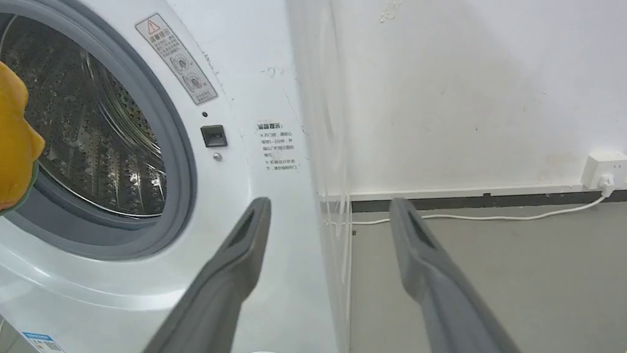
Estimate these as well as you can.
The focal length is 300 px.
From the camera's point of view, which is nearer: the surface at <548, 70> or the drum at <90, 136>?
drum at <90, 136>

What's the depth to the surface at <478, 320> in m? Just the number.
0.063

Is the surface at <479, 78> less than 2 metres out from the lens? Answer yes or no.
yes

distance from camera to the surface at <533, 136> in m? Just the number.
0.754

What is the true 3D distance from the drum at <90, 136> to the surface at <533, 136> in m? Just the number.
0.981

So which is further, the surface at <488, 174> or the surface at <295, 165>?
surface at <488, 174>

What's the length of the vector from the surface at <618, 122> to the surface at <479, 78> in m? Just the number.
0.384

